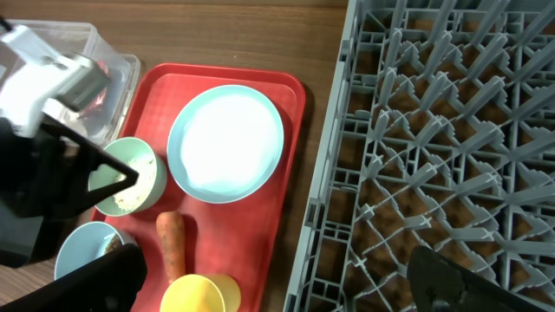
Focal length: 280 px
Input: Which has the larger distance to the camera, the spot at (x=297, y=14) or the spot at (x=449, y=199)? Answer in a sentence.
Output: It's the spot at (x=297, y=14).
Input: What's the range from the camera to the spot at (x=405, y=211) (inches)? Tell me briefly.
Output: 13.9 inches or so.
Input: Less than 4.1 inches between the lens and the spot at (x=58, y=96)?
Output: No.
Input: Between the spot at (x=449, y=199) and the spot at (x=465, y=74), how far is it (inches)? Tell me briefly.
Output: About 6.8 inches, straight-line.
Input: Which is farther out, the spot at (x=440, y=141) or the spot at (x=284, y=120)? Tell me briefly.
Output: the spot at (x=284, y=120)
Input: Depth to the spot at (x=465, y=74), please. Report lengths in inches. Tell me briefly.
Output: Depth: 14.7 inches.
